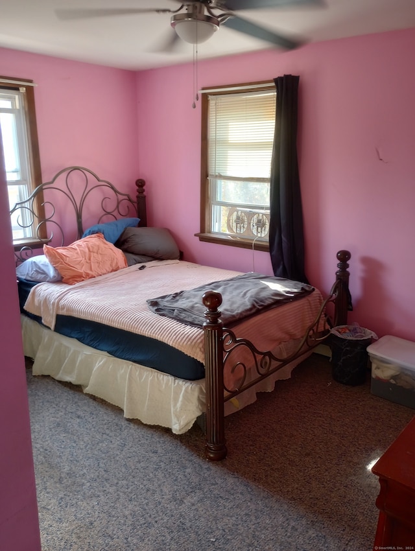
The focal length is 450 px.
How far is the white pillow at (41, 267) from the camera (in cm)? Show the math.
Endpoints: (16, 276), (60, 275)
Real size ≈ 33.4 cm
Size in the image = √((60 - 16)² + (276 - 275)²) = 44 px
Distance = focal length · real size / size in the image = 450 · 33.4 / 44 = 341.6 cm
